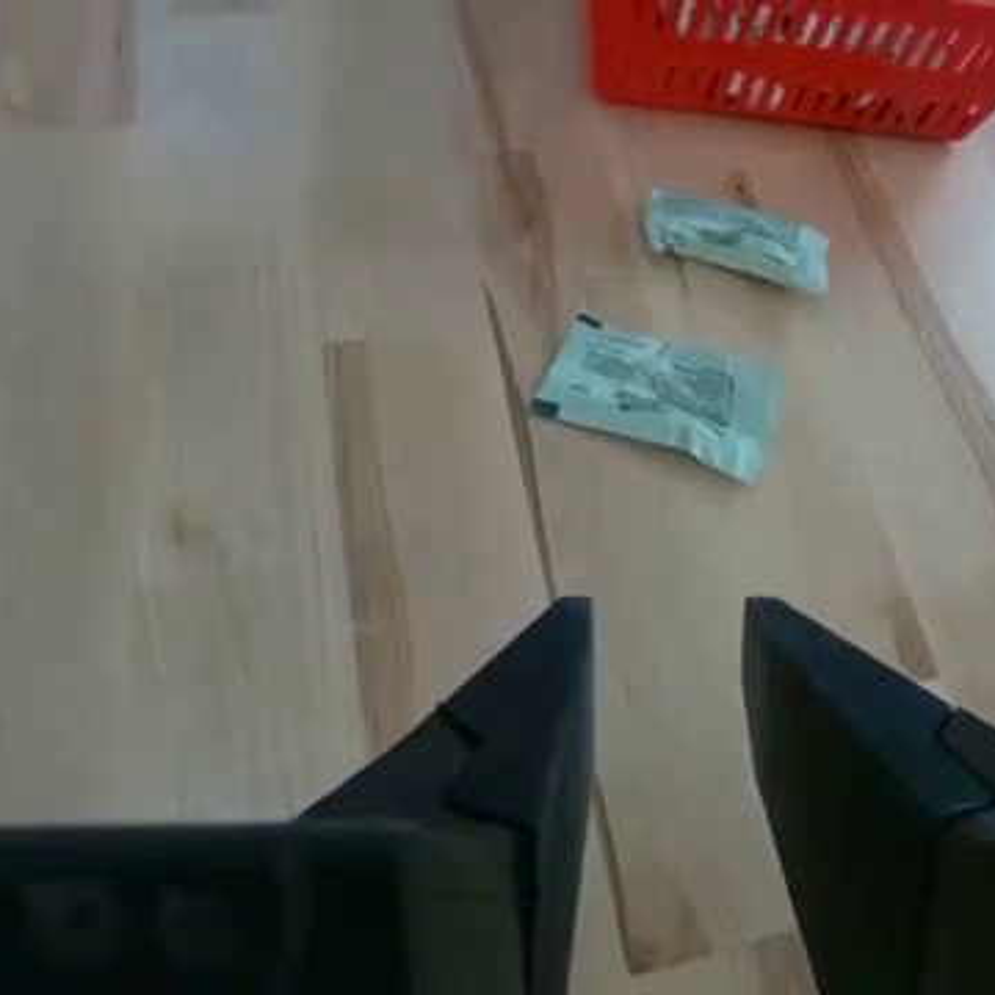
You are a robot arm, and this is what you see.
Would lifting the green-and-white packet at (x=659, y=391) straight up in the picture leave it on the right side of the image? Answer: Yes
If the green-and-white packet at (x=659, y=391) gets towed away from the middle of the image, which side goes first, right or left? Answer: Right
